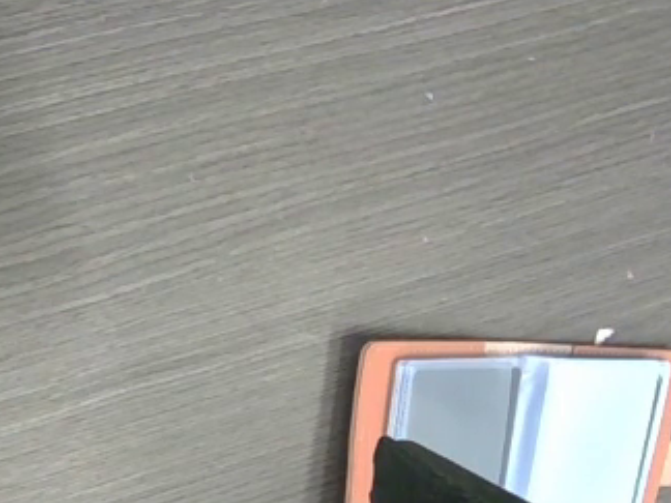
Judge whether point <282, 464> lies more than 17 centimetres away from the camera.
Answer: Yes.
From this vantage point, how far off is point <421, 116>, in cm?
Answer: Roughly 35.3 centimetres from the viewpoint.
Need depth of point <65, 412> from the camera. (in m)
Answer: I'd say 0.305 metres.
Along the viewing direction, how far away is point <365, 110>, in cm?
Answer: I'd estimate 34.3 centimetres.
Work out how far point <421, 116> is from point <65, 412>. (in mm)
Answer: Somewhere around 171 millimetres.
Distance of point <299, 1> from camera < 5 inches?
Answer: No.
